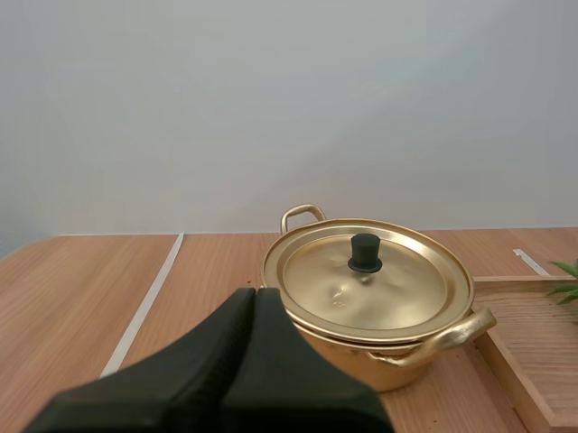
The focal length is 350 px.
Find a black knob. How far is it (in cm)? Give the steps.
Pixel: (366, 253)
Endpoints: (365, 233), (365, 272)
Apparent size = 272 − 233 = 39 px
Real size ≈ 3.2 cm
Depth = focal length × real size / apparent size = 350 × 3.2 / 39 = 28.7 cm
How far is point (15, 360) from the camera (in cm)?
30.2
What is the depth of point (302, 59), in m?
0.405
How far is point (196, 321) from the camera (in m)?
0.344
